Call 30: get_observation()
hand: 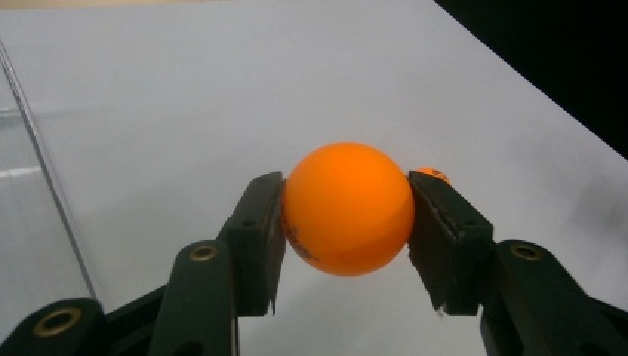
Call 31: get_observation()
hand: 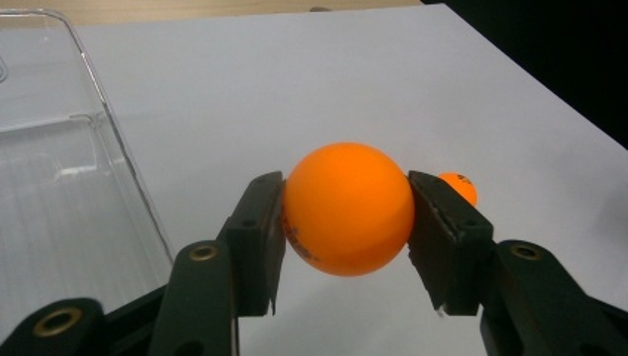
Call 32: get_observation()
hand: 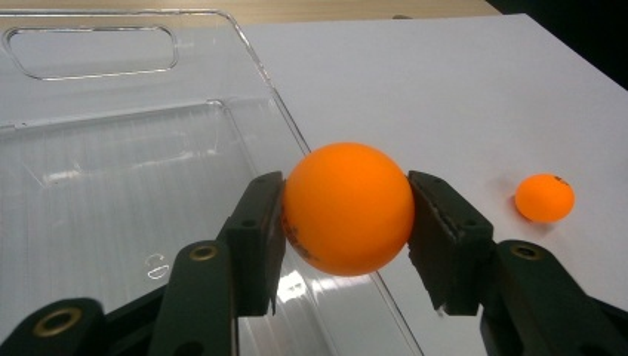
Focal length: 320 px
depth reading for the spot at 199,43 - 22.8 centimeters
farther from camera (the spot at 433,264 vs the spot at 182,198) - The spot at 182,198
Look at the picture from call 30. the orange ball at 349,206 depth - 7.1 centimeters
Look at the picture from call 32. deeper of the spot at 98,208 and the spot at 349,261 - The spot at 98,208
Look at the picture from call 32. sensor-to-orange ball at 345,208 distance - 7.2 centimeters
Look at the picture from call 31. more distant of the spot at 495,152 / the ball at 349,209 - The spot at 495,152
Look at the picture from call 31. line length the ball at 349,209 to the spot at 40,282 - 18.2 centimeters
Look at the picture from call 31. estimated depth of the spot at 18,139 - 20.3 centimeters
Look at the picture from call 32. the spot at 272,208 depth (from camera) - 7.7 centimeters
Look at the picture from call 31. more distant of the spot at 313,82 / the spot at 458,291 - The spot at 313,82
